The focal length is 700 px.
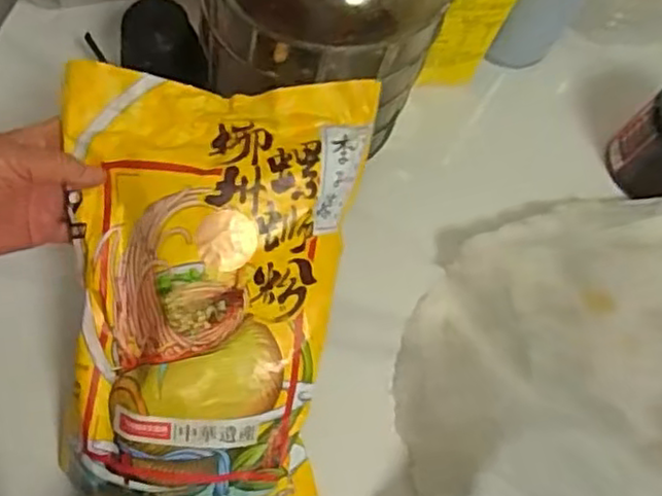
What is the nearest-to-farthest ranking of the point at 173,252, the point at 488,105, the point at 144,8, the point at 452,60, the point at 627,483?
1. the point at 173,252
2. the point at 627,483
3. the point at 144,8
4. the point at 452,60
5. the point at 488,105

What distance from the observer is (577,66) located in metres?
0.74

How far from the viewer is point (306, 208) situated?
1.388 feet

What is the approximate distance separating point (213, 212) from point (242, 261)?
3.4 centimetres

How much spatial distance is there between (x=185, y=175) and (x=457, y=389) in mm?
253

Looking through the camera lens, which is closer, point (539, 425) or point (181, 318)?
point (181, 318)

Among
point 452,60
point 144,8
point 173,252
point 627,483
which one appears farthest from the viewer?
point 452,60

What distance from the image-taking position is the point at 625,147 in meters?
0.63

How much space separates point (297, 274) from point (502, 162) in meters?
0.43

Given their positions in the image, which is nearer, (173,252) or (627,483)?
(173,252)

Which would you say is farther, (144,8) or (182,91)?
(144,8)

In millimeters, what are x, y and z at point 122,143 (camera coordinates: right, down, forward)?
(-129, -64, 414)

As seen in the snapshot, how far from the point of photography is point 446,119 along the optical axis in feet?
2.64

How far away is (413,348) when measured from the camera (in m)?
0.55

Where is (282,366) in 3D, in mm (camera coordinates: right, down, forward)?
(-33, 76, 442)

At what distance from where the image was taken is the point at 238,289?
1.373 ft

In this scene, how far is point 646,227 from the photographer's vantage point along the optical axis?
59.9cm

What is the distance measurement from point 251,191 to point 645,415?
311 millimetres

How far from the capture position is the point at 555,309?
1.820 feet

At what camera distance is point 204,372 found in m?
0.42

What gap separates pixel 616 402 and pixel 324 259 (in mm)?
231

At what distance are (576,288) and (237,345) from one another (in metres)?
0.27

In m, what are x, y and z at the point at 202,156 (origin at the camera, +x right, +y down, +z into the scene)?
(-0.079, -0.055, 0.416)
